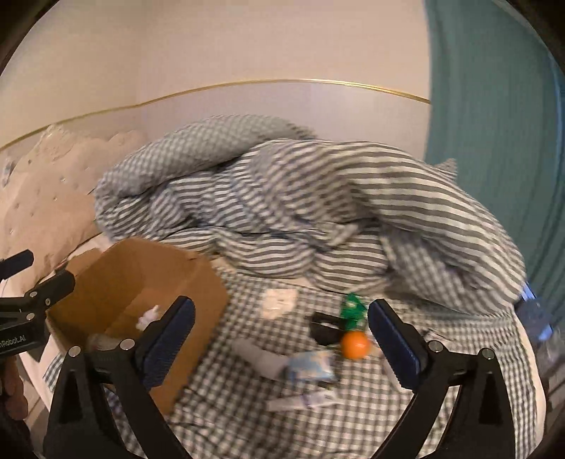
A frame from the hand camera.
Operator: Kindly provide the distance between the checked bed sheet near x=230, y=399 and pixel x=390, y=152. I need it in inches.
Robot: 19.2 inches
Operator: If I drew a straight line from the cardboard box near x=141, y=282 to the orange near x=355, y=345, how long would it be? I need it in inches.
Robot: 19.9 inches
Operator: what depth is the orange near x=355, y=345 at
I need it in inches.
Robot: 13.0 inches
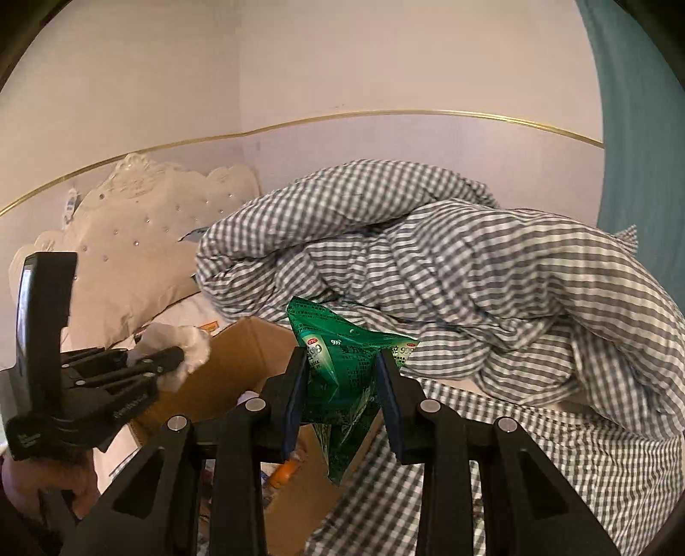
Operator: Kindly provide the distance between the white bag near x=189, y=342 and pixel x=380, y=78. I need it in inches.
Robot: 53.1 inches
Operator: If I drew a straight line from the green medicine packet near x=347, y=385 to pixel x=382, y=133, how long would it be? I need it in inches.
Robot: 51.0 inches
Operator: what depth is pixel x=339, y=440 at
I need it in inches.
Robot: 4.4 inches
